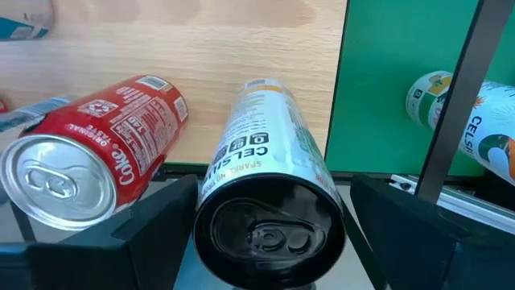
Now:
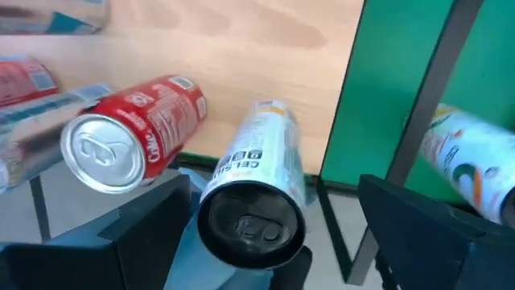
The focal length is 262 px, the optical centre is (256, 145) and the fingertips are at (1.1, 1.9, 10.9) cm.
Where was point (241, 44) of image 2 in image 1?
[216, 29]
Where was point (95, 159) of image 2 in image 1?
[50, 192]
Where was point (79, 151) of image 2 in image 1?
[27, 183]
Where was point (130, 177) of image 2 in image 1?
[100, 207]
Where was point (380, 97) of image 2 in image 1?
[379, 74]
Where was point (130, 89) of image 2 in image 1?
[87, 97]
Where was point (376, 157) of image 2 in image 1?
[382, 140]
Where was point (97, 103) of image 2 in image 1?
[41, 120]
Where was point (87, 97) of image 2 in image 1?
[37, 114]
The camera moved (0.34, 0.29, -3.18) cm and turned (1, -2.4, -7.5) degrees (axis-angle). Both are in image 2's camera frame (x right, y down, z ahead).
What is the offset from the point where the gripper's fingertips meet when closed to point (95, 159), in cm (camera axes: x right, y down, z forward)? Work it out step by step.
Match in image 1: (50, 192)
Lens distortion: small
Corrected for the turn = (50, 192) rotated by (-1, 2.4, 7.5) degrees = (62, 169)
Disparity in x = 62 - 95 = -33 px
Pixels from centre = 62 - 256 = -194 px
Depth = (focal length * move right - pixels from centre * move ahead) / disparity = (262 * 0.34 - (-194) * (-3.18)) / (-33) = (89.08 - 616.92) / (-33) = -527.84 / (-33) = 16.0 cm
Right of the camera = (x - centre x) * depth / focal length = (95 - 256) * 16.0 / 262 = -9.8 cm
Down from the camera = (y - centre y) * depth / focal length = (159 - 145) * 16.0 / 262 = 0.9 cm
From the fingertips = (right, down, depth) - fingertips = (-9.8, 0.9, 16.0) - (1.1, 1.9, 10.9) = (-10.9, -1.0, 5.1) cm
Between the fingers? no
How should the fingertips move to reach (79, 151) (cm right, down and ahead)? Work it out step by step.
Match in image 1: (27, 183)
Lens distortion: small
Corrected for the turn = (27, 183) rotated by (-1, 2.4, 7.5) degrees = (42, 158)
Disparity in x = 42 - 79 = -37 px
Pixels from centre = 42 - 256 = -214 px
Depth = (focal length * move right - pixels from centre * move ahead) / disparity = (262 * 0.34 - (-214) * (-3.18)) / (-37) = (89.08 - 680.52) / (-37) = -591.44 / (-37) = 16.0 cm
Right of the camera: about -11.0 cm
Down from the camera: about 0.4 cm
From the fingertips = (right, down, depth) - fingertips = (-11.0, 0.4, 16.0) - (1.1, 1.9, 10.9) = (-12.1, -1.5, 5.1) cm
Between the fingers? no
